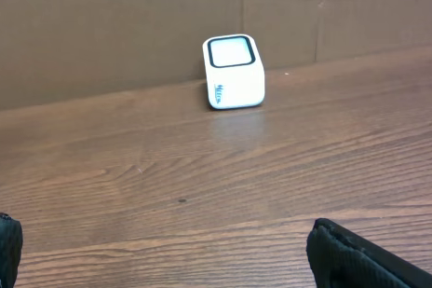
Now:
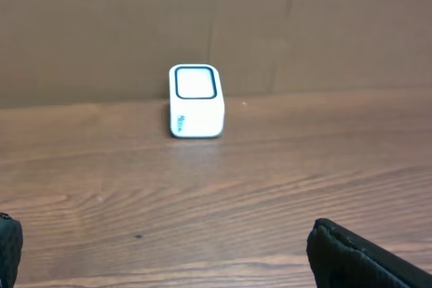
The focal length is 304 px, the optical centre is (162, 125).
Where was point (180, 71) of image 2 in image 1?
[213, 43]
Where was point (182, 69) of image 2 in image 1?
[216, 41]
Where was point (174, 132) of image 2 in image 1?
[213, 104]
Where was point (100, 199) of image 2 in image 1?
[139, 170]
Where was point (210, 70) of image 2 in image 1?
[246, 38]
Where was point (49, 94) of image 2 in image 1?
[86, 87]
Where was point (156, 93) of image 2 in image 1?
[193, 74]
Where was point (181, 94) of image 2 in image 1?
[216, 63]
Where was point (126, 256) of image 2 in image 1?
[170, 220]
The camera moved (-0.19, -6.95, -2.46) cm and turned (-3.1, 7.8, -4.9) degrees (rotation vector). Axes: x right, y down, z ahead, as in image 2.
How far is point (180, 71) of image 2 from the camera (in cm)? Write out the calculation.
Match in image 1: (213, 43)
Lens distortion: small
Without the rotation = (213, 43) rotated by (3.1, -7.8, 4.9) degrees = (179, 29)
Disparity in y = 29 - 71 = -42 px
Pixels from centre = 29 - 125 = -96 px
Depth = (focal length · move down - pixels from centre · move ahead) / disparity = (304 · (-6.95) - (-96) · (-2.46)) / (-42) = (-2112.8 - 236.16) / (-42) = -2348.96 / (-42) = 55.9 cm
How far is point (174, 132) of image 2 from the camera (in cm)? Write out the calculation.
Match in image 1: (213, 104)
Lens distortion: small
Without the rotation = (213, 104) rotated by (3.1, -7.8, 4.9) degrees = (174, 90)
Disparity in y = 90 - 132 = -42 px
Pixels from centre = 90 - 125 = -35 px
Depth = (focal length · move down - pixels from centre · move ahead) / disparity = (304 · (-6.95) - (-35) · (-2.46)) / (-42) = (-2112.8 - 86.1) / (-42) = -2198.9 / (-42) = 52.4 cm
